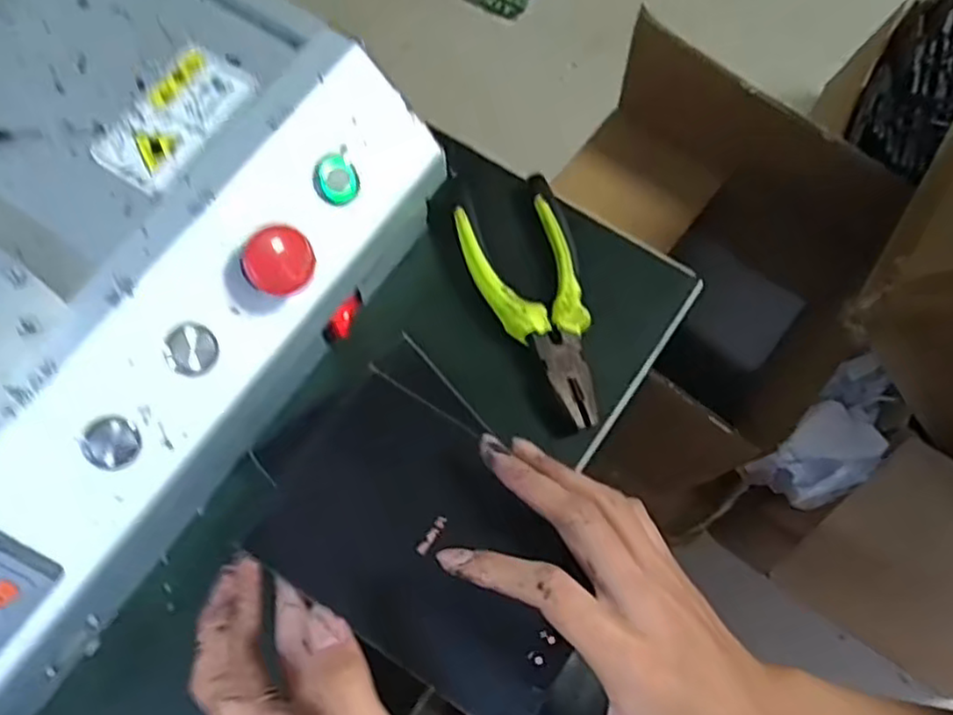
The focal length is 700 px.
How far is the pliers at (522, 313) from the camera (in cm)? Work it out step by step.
Edge pixels: (458, 201), (594, 426)
Real span across the line of sight ≈ 14.6 cm
Apparent span = √((594 - 458)² + (426 - 201)²) = 263 px
Distance from the camera = focal length · real span / apparent span = 700 · 14.6 / 263 = 38.9 cm
